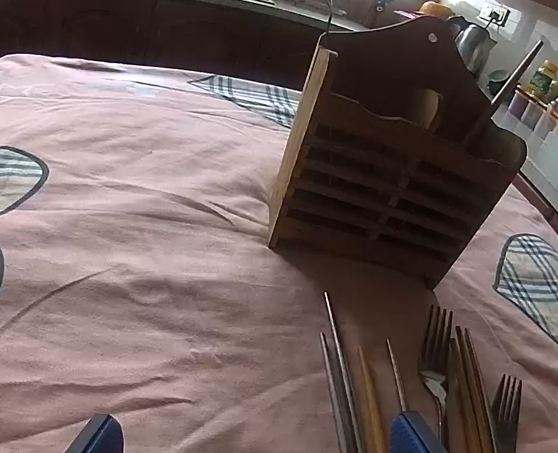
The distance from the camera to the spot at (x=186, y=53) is 121.9 centimetres.
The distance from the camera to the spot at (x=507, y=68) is 133.3 centimetres.
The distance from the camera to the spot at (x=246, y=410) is 17.7 centimetres.
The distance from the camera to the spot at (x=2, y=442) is 12.3 centimetres.
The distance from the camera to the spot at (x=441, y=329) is 26.7 centimetres.
